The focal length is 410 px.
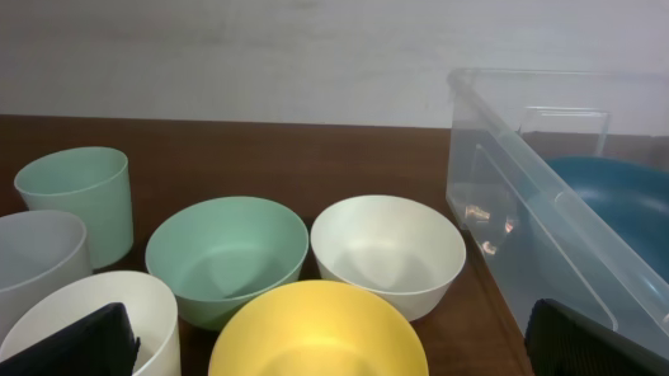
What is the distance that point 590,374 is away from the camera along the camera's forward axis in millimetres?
75

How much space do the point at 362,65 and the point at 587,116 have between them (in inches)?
11.34

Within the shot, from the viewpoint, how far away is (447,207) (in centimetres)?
45.0

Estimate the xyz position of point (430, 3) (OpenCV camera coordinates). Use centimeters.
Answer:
(12.7, -24.3, 53.4)

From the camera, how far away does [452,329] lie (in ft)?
1.018

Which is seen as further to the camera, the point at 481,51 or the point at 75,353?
the point at 481,51

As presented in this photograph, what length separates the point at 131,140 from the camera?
55.7 cm

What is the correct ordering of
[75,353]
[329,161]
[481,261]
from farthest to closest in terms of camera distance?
[329,161] > [481,261] > [75,353]

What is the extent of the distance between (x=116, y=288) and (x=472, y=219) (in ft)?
0.996

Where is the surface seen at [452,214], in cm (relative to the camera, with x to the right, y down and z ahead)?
(12.6, 2.7, 43.9)

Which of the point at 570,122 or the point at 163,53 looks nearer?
the point at 570,122

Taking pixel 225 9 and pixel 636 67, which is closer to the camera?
pixel 225 9

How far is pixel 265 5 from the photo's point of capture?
0.536 m

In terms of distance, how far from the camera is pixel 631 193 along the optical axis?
0.413m

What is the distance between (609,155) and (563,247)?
29.8 cm

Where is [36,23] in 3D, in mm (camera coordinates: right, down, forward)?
(-403, -222, 546)

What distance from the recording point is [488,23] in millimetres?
548

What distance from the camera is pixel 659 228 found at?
0.393 metres

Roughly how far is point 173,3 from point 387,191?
14.69 inches

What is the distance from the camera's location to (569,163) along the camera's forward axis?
0.420 m

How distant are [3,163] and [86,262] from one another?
0.345 m

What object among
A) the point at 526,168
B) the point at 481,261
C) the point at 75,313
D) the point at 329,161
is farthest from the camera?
the point at 329,161
